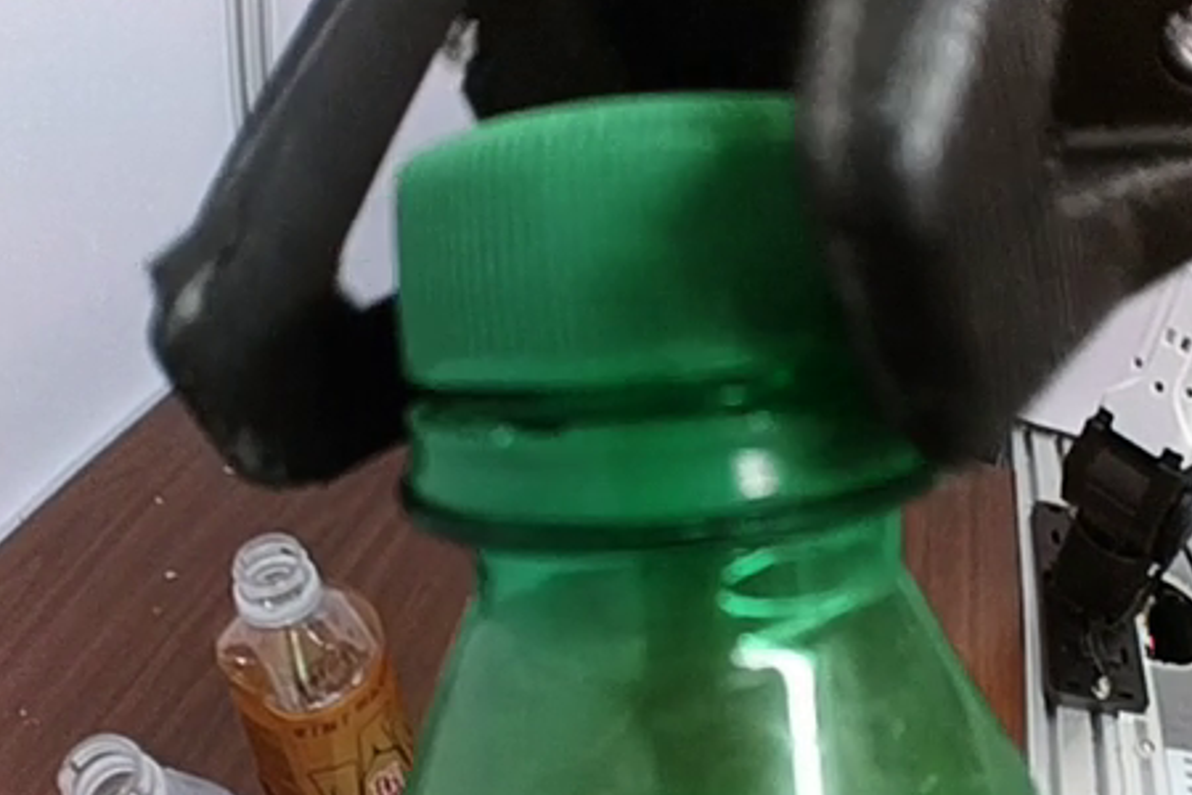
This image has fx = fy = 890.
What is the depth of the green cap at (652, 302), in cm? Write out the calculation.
Actual size ≈ 3.0 cm
Endpoints: (638, 99), (670, 535)
Size in pixels = √((670 - 638)² + (535 - 99)²) = 437 px
Depth = focal length · actual size / size in pixels = 890 · 3.0 / 437 = 6.1 cm
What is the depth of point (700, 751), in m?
0.061
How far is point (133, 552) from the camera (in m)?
0.512
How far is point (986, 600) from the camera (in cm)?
57.7
